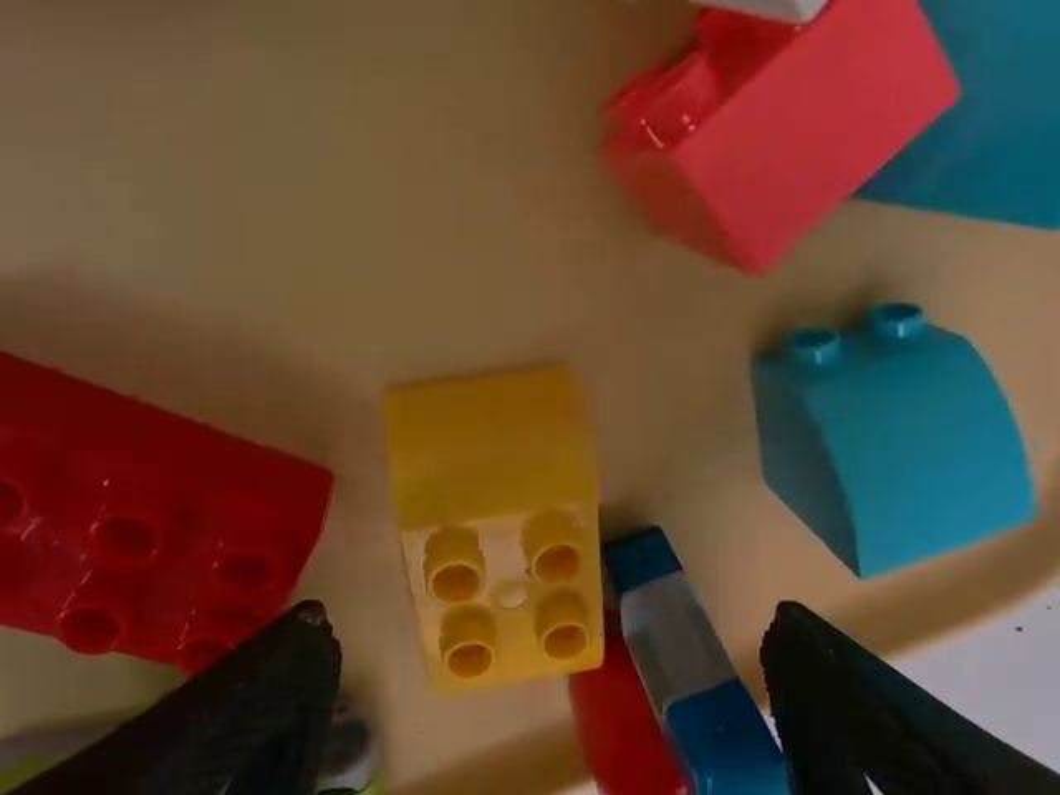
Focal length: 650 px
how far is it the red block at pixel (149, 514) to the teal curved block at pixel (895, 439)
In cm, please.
11.4 cm
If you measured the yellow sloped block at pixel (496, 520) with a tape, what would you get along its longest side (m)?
0.053 m
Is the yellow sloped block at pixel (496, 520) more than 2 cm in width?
yep
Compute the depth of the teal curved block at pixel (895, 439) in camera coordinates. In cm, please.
10.4 cm
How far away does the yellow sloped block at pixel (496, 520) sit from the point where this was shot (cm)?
9.9 cm
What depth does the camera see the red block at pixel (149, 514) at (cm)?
9.2 cm
